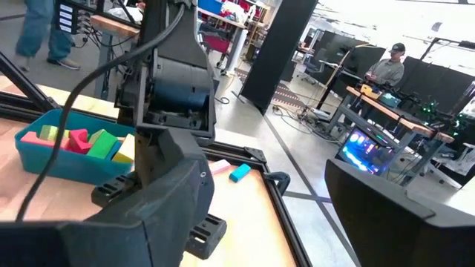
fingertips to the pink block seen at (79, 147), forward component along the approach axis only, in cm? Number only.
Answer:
29.1
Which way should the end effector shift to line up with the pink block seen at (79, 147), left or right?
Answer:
left
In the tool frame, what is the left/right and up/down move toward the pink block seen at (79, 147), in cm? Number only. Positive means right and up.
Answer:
-29.0, -12.0
